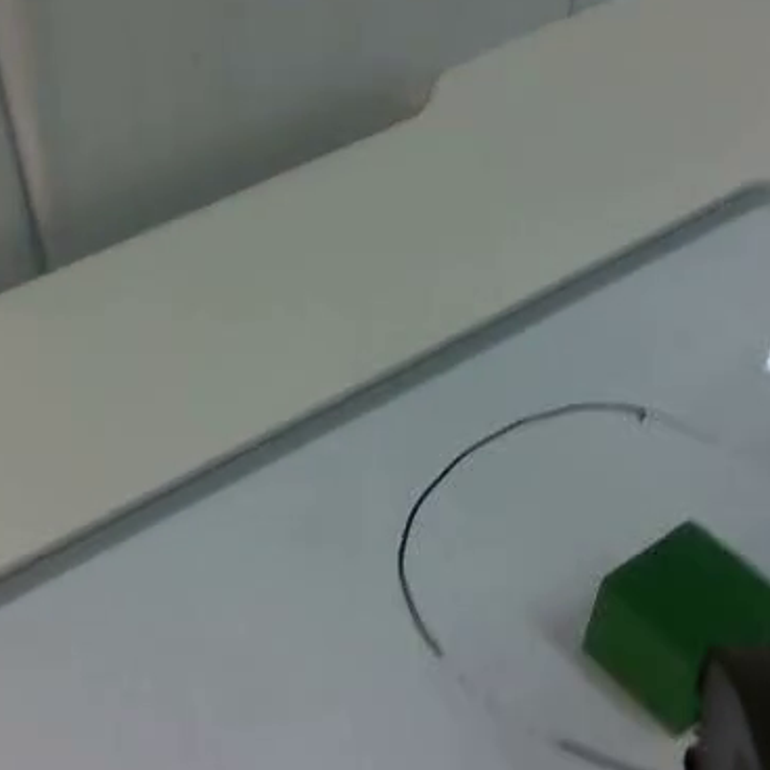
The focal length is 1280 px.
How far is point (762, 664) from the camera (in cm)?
11.1
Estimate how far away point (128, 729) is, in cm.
49.4
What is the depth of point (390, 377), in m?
0.62
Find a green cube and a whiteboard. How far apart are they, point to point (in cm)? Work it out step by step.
Green cube: at (687, 595), depth ≈ 47.0 cm
Whiteboard: at (210, 676), depth ≈ 50.9 cm
Gap in the image plane ≈ 18.0 cm
Depth gap = 50.9 − 47.0 = 3.9 cm
Straight-line distance = √(gap in the image plane² + depth gap²) = √(18.0² + 3.9²) = 18.4 cm
